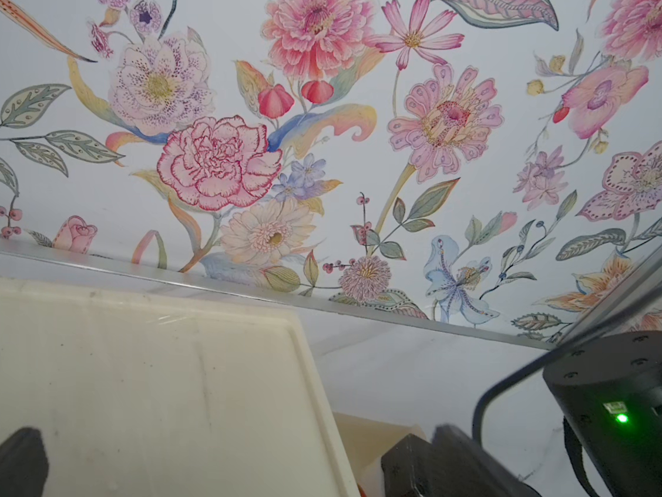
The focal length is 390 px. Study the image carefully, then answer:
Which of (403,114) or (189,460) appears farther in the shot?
(403,114)

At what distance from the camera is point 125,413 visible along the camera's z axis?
14.9 cm

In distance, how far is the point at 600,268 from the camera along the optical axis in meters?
0.816

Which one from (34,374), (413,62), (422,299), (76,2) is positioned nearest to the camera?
(34,374)

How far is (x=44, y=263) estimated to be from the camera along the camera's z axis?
17.25 inches

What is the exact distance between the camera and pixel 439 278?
29.12 inches

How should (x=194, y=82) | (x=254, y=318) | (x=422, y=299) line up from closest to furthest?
(x=254, y=318)
(x=194, y=82)
(x=422, y=299)

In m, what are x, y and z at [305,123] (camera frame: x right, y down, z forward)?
(-0.035, -0.148, 0.498)

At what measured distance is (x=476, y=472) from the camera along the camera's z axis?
3.57 inches

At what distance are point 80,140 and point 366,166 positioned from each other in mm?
373

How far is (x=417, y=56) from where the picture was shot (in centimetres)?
49.4

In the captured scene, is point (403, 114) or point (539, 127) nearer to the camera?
point (403, 114)

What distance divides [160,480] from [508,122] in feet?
1.917

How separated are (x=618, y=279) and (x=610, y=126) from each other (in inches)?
12.44

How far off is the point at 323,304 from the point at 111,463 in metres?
0.526

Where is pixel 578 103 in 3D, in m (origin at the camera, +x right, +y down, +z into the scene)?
(0.313, -0.181, 0.600)

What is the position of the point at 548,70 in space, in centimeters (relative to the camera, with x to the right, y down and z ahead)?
(25.9, -20.9, 55.6)

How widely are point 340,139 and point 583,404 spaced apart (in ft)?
1.270

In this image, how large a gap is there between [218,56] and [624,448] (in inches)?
16.86

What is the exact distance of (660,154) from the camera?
686 millimetres

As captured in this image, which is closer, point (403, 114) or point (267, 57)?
point (267, 57)

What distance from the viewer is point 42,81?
0.367m

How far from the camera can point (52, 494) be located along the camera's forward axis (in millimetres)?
120
